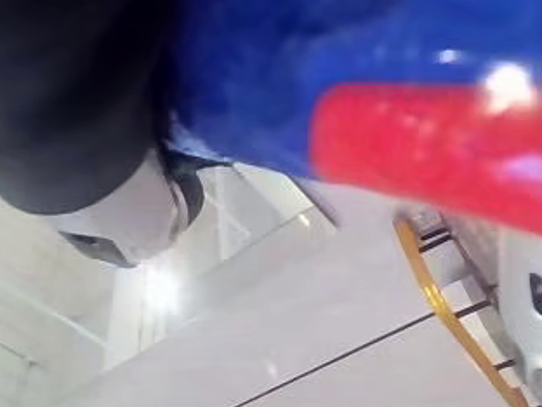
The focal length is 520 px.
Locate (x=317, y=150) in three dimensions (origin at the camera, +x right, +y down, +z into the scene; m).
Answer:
(0.006, -0.007, 0.073)

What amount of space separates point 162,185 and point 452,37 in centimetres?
6.6

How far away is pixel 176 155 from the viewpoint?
0.103 m

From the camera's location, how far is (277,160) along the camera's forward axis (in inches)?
3.20

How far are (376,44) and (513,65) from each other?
0.61 inches

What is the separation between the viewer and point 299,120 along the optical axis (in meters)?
0.072

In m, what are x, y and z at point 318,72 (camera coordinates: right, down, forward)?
(0.006, -0.016, 0.066)

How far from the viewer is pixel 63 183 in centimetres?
8.4

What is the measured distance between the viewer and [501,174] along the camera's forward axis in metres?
0.054

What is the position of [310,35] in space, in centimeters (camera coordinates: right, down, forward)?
(0.5, -2.1, 6.6)

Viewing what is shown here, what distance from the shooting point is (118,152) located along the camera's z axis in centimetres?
8.5

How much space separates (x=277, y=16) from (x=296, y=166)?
0.073 ft

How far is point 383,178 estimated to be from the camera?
68 millimetres

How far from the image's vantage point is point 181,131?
8.8 cm

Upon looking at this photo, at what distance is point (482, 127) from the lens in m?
0.054
